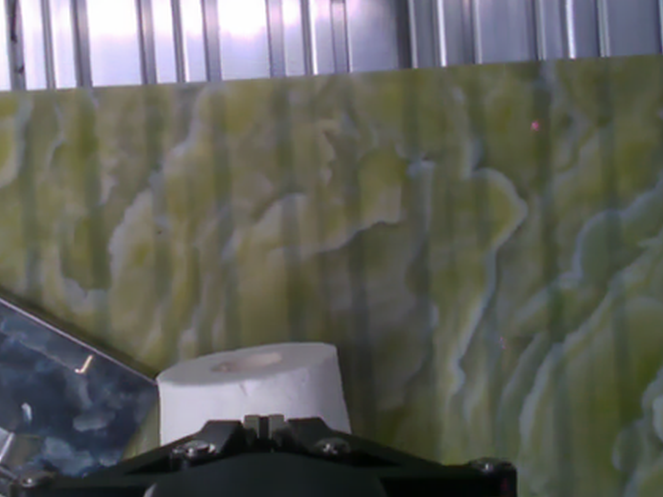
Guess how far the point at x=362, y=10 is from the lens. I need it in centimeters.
43.9
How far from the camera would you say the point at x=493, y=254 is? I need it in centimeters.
44.9
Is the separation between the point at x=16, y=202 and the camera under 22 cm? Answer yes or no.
no
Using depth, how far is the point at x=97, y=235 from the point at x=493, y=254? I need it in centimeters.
24.3
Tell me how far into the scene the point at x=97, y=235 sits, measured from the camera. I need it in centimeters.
42.6
